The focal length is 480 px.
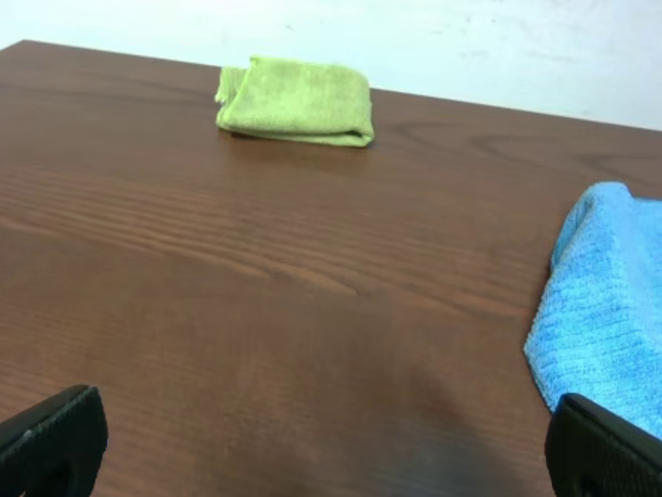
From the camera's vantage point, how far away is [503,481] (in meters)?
0.237

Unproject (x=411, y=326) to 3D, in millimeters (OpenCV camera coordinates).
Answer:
(51, 49, 308)

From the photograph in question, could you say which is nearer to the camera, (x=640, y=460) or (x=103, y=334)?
(x=640, y=460)

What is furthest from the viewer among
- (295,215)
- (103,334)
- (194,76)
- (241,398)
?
(194,76)

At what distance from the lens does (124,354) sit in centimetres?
27.6

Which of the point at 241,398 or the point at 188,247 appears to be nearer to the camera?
the point at 241,398

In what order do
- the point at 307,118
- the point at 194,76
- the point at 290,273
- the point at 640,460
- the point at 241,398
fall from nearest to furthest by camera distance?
the point at 640,460 < the point at 241,398 < the point at 290,273 < the point at 307,118 < the point at 194,76

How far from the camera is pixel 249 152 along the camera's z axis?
1.491ft

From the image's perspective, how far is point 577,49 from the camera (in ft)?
1.842

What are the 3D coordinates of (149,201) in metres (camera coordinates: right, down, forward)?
(-0.147, -0.038, 0.387)

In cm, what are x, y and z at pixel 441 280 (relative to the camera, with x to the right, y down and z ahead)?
(7.7, 2.2, 34.1)

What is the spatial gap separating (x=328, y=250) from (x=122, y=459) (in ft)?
0.616

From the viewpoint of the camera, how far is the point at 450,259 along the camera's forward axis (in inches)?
14.11

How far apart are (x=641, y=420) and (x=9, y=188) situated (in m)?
0.470

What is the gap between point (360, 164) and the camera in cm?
45.1

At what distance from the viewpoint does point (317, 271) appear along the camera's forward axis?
0.339 meters

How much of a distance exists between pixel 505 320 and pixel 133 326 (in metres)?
0.235

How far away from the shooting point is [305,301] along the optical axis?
317mm

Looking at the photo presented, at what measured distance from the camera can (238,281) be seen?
326mm

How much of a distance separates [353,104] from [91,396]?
42.0cm

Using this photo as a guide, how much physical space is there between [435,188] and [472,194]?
0.033 m

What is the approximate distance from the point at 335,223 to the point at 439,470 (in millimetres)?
199

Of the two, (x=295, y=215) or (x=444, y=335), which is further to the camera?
(x=295, y=215)
